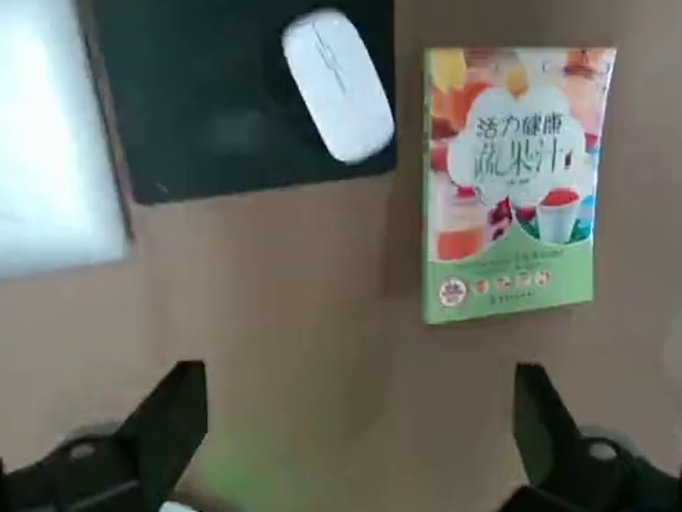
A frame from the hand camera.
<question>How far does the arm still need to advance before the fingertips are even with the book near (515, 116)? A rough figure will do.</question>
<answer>Around 0.32 metres</answer>
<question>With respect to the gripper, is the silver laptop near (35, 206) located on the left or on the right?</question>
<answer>Left</answer>
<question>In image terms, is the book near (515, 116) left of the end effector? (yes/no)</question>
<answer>No</answer>
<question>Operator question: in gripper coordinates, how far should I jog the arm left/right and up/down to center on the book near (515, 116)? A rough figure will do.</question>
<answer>0.11 metres to the right; 0.08 metres up</answer>
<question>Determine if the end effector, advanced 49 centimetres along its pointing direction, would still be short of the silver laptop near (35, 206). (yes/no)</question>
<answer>No</answer>
